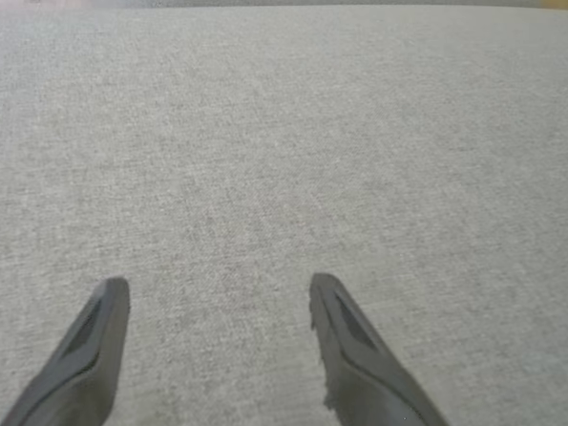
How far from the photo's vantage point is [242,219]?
6.05 inches

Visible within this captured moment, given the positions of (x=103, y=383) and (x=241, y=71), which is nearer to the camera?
(x=103, y=383)

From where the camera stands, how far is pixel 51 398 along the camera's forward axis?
0.067 m

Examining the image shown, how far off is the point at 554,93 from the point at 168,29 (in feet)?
0.680

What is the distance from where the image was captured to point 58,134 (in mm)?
172

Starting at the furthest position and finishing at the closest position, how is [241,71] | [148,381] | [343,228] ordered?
[241,71]
[343,228]
[148,381]

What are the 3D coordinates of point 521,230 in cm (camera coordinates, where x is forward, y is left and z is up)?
(17.3, -8.1, -0.7)

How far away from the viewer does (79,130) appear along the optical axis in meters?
0.176

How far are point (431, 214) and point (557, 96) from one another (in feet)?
0.443

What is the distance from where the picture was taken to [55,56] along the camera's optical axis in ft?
0.732

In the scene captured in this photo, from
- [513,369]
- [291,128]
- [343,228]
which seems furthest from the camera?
[291,128]

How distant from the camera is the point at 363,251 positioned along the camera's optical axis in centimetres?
15.2

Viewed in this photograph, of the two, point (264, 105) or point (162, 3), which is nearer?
point (264, 105)

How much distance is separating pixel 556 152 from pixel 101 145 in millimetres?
188

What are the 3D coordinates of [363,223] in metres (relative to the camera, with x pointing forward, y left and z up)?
(0.162, -0.026, -0.004)

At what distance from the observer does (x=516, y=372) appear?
0.431 feet

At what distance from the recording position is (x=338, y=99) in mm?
221

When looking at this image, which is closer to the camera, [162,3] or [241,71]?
[241,71]

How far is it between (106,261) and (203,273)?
29 mm

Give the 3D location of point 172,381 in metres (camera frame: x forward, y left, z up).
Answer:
(0.109, 0.027, -0.041)

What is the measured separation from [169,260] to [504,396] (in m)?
0.098

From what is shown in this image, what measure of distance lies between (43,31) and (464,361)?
0.259 meters

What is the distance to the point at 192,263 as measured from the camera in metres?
0.137
